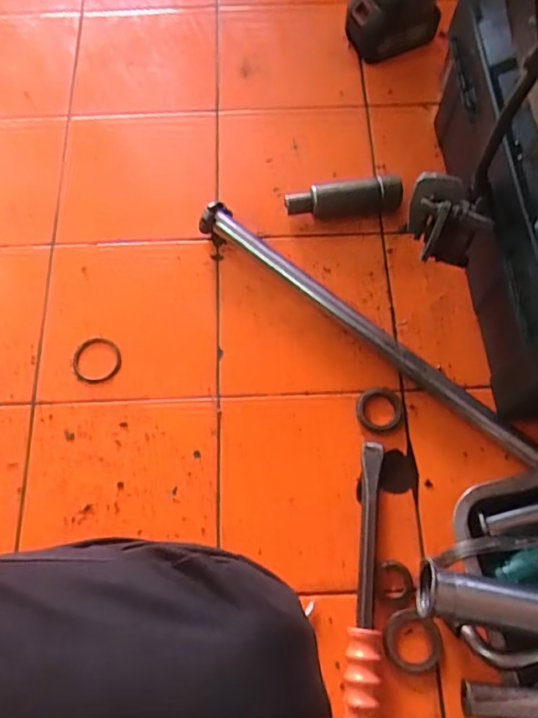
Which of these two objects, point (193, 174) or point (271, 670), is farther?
point (193, 174)

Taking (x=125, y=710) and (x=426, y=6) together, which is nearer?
(x=125, y=710)

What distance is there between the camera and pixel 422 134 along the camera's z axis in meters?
0.722

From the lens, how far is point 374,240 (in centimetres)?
67.7

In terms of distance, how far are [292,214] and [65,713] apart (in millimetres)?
559

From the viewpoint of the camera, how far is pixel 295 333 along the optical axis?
63.2cm

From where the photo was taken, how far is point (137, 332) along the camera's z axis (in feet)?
2.111

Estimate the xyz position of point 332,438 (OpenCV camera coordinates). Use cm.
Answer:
(6.7, 8.4, 58.5)

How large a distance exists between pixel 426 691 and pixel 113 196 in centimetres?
67.7

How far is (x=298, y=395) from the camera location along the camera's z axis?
60.7 cm

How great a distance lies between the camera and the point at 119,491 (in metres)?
0.574

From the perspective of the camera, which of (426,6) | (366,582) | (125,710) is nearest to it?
(125,710)

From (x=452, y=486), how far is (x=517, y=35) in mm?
429

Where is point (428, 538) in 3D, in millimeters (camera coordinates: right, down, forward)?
(158, 178, 549)

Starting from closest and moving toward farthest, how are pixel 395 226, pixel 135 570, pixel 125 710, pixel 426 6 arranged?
pixel 125 710
pixel 135 570
pixel 395 226
pixel 426 6

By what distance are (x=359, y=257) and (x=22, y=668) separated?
542mm

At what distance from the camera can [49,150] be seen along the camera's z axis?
740mm

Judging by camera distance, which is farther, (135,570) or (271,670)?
(135,570)

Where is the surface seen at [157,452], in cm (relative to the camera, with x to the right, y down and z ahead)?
(-11.8, 9.9, 58.6)

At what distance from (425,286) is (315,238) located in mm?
145

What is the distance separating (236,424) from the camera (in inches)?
23.37

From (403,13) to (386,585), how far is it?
0.712 metres

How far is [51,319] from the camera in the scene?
64.7 cm
